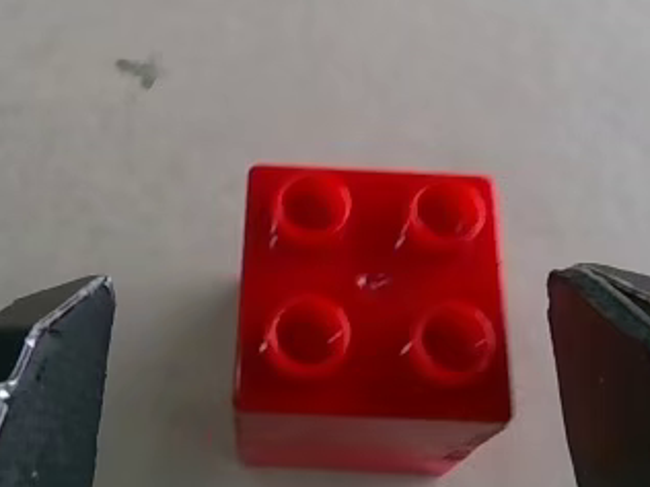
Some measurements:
In camera coordinates, the surface at [208, 181] has a depth of 13 cm.
The red cube at [373, 313] has a depth from the camera of 10 cm.
The camera sees the surface at [585, 5] at a depth of 16 cm.
Comparing how far the surface at [576, 128] and the surface at [81, 403] are from the camera, the farther is the surface at [576, 128].
The distance from the camera to the surface at [342, 220] comes out to 10 cm.
Comparing the surface at [256, 225] with the surface at [336, 1], the object at greater depth is the surface at [336, 1].
